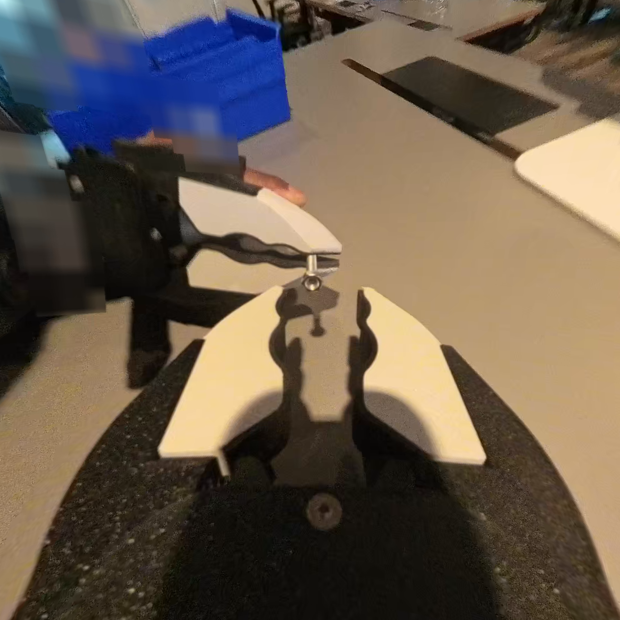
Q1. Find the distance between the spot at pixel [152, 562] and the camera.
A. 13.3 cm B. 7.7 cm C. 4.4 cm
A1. C

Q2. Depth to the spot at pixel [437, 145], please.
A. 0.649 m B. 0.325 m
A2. B

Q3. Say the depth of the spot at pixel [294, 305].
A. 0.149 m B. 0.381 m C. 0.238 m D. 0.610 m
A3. C

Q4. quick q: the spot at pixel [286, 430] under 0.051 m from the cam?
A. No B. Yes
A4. A

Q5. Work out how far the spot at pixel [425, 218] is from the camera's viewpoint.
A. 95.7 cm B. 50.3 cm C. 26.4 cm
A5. C

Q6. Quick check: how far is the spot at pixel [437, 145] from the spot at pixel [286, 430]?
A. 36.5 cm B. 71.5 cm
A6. A

